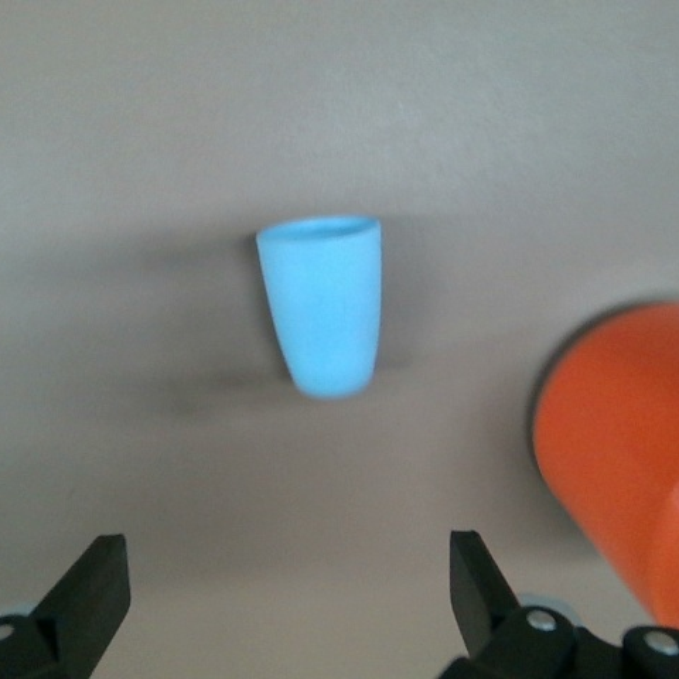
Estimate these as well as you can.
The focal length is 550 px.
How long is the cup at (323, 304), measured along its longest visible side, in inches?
Best guess, 4.8 in.
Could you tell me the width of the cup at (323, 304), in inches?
Roughly 2.8 in.
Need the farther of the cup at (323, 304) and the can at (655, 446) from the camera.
the cup
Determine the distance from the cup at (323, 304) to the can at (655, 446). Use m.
They're about 0.190 m apart.
